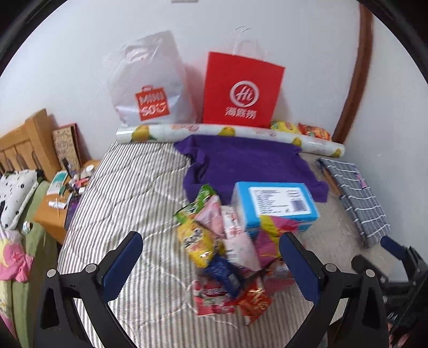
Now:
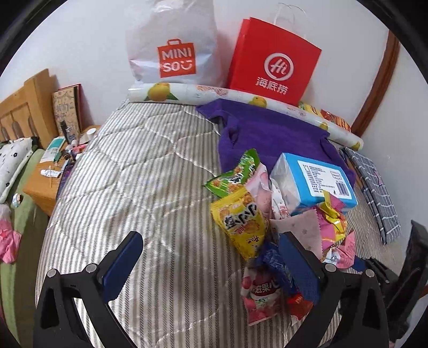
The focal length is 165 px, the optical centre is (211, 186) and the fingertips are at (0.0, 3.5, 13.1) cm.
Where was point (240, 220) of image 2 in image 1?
[192, 241]
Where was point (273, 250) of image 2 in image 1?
[221, 262]
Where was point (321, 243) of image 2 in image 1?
[257, 258]
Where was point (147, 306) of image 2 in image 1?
[132, 302]
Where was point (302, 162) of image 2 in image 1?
[253, 188]
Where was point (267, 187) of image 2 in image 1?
[217, 214]
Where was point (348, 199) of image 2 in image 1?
[305, 214]
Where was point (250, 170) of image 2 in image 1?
[203, 202]
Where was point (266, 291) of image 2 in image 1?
[216, 293]
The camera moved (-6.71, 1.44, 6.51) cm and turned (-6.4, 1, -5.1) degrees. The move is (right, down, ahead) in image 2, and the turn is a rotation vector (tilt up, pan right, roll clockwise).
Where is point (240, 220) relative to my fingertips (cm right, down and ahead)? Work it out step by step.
In image 1: (192, 241)
Lens distortion: small
Corrected for the turn = (192, 241) rotated by (6.4, -1, 5.1) degrees = (186, 219)
Parallax in x = 186 - 240 = -54 px
Pixels from centre = 186 - 211 = -25 px
Depth = (focal length * move right - pixels from centre * move ahead) / parallax = (165 * (-6.71) - (-25) * 6.51) / (-54) = (-1107.15 - (-162.75)) / (-54) = -944.4 / (-54) = 17.5 cm
Right of the camera: about 3.2 cm
Down from the camera: about 3.8 cm
Offset = (right, down, depth) - fingertips = (3.2, 3.8, 17.5) - (0.0, 3.5, 13.1) = (3.2, 0.3, 4.4) cm
Between the fingers? no
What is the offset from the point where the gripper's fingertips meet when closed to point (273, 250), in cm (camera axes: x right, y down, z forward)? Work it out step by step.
In image 1: (221, 262)
Lens distortion: too large to triangulate
Estimated depth: about 15.8 cm
Right of the camera: about 6.7 cm
Down from the camera: about 6.9 cm
Offset = (right, down, depth) - fingertips = (6.7, 6.9, 15.8) - (0.0, 3.5, 13.1) = (6.7, 3.4, 2.7) cm
Between the fingers? no
